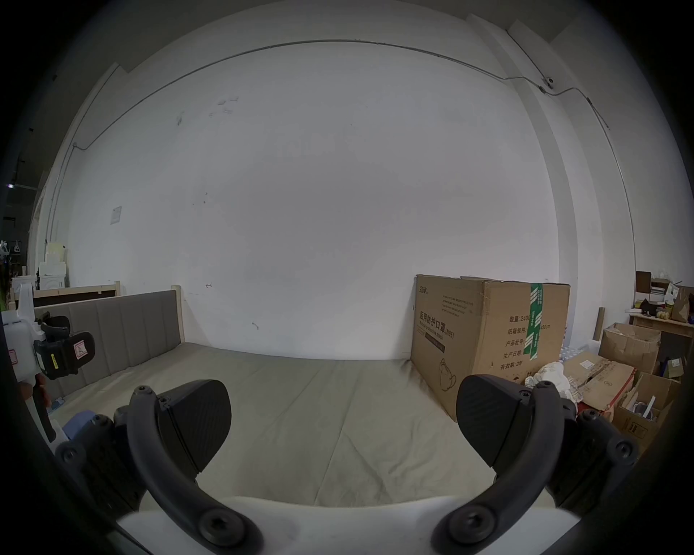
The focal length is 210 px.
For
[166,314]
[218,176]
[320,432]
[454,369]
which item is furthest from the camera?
[218,176]

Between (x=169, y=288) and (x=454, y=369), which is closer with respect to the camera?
(x=454, y=369)

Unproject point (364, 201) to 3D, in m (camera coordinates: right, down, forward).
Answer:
(0.099, -0.434, 1.106)

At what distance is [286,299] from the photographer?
111.7cm

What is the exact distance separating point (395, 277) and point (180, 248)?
4.647 ft

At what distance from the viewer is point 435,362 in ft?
2.627

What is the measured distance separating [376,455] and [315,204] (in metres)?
1.158

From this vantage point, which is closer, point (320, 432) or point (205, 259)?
point (320, 432)

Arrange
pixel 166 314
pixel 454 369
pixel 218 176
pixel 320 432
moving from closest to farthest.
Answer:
pixel 320 432
pixel 454 369
pixel 166 314
pixel 218 176

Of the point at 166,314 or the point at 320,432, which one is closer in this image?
the point at 320,432

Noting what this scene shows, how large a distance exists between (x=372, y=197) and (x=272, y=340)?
100.6cm

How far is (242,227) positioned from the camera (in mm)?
1099

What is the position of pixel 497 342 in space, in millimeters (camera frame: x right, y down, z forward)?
(476, 204, 516)

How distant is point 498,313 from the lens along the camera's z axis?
51.4 cm

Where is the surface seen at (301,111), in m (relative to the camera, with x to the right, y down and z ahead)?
(-0.308, -1.136, 1.076)

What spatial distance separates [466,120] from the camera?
3.568ft

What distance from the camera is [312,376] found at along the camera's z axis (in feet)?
2.941

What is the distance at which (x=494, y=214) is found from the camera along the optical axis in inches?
44.04

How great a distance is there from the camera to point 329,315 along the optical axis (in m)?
1.125

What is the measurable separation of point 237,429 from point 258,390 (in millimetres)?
254

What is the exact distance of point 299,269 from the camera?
1.113 metres

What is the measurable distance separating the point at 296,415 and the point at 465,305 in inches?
26.99

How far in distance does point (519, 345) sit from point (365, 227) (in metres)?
0.923
